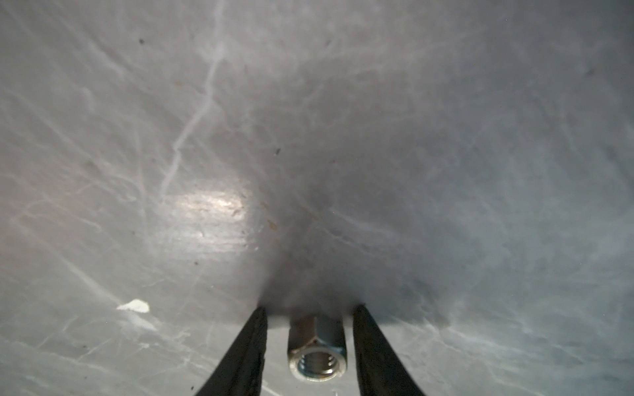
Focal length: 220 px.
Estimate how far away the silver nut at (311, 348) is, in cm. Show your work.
Actual size ≈ 2.3 cm
Edges: (287, 349), (346, 347)
Size in the image = √((346 − 287)² + (349 − 347)²) = 59 px
Distance from the camera = focal length × actual size ÷ size in the image = 220 × 2.3 ÷ 59 = 8.6 cm
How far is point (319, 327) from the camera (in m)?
0.090
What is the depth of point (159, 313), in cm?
9.5
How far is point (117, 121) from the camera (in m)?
0.067
